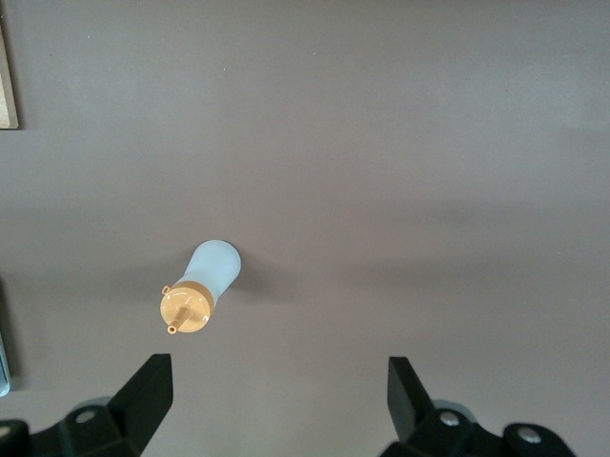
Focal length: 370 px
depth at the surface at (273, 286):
55.4 centimeters
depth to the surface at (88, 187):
51.3 centimeters
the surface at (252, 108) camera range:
49.2 centimeters
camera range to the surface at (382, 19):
46.9 centimeters
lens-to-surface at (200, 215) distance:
52.6 centimeters
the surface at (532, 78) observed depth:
49.0 centimeters
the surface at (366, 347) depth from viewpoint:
58.2 centimeters
